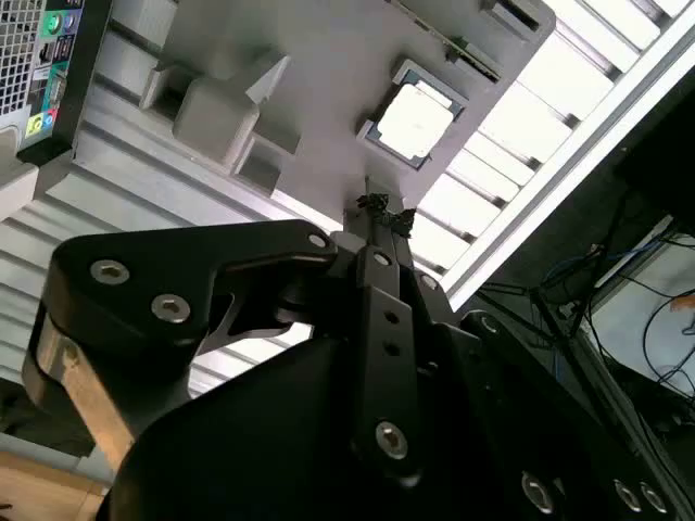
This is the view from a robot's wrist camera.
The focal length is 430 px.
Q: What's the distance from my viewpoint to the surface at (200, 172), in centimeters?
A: Looks like 34.8 cm.
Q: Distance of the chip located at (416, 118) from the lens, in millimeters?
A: I'd say 301 mm.
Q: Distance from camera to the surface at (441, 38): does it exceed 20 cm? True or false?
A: true
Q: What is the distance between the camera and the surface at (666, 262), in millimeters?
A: About 1189 mm from the camera.
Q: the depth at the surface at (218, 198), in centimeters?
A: Roughly 36.0 cm.
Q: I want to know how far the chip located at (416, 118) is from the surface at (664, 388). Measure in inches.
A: The distance is about 70.0 in.
